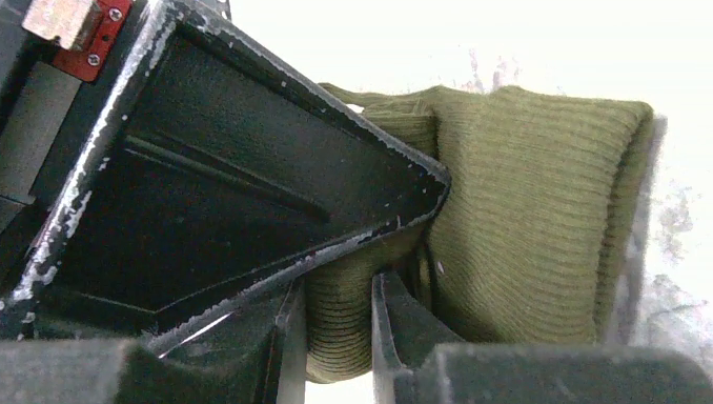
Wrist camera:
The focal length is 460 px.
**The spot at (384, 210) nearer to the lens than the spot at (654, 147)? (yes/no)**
No

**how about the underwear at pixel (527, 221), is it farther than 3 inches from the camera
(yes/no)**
Yes

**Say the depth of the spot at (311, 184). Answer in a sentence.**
The camera depth at the spot at (311, 184) is 3.9 inches.

